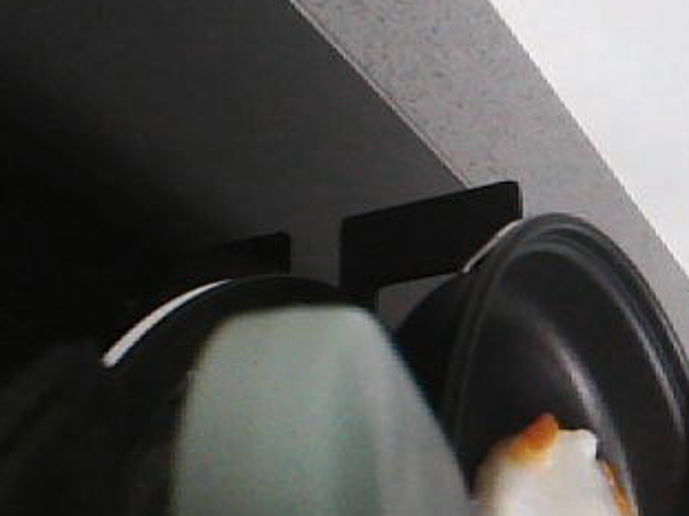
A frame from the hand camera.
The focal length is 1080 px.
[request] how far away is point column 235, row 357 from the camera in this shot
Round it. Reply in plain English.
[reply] About 9 centimeters.
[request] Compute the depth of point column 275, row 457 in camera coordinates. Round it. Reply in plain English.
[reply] That's 8 centimeters.
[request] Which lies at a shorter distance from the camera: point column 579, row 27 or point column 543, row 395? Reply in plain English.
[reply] Should be point column 543, row 395.
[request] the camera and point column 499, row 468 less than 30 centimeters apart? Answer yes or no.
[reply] yes
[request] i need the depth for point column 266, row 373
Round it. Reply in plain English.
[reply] I'd estimate 8 centimeters.
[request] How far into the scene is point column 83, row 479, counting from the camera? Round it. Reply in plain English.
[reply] The depth is 10 centimeters.
